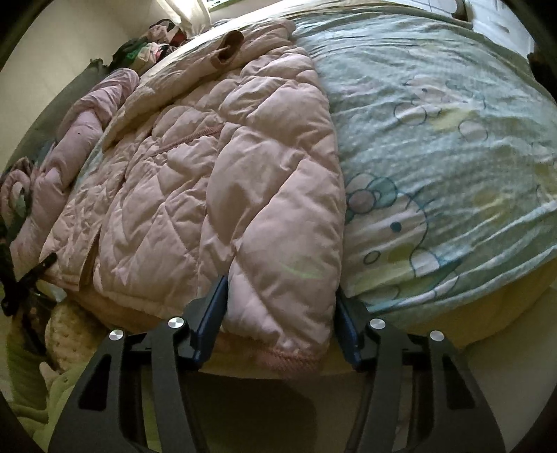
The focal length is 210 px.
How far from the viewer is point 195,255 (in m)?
0.124

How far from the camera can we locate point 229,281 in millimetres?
107

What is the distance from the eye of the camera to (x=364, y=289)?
4.07 inches

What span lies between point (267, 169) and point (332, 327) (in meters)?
0.091

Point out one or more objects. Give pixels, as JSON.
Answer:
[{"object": "window", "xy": [219, 4]}]

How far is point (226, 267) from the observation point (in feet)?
0.375

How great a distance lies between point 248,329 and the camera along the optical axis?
90mm

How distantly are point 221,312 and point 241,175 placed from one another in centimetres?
7.9

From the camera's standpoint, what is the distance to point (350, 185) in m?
0.130

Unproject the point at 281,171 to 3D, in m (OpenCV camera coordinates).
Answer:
(0.003, -0.032, 0.117)

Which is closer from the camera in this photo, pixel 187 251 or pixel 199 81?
pixel 187 251

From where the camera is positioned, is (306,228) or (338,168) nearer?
(306,228)

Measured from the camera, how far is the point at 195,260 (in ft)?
0.399

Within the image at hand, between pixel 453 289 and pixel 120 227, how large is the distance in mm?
257

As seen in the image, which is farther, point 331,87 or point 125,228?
point 331,87

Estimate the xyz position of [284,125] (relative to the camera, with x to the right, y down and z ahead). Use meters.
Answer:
(0.005, -0.071, 0.136)

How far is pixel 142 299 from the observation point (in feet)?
0.442

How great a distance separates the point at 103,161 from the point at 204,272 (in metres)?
0.461
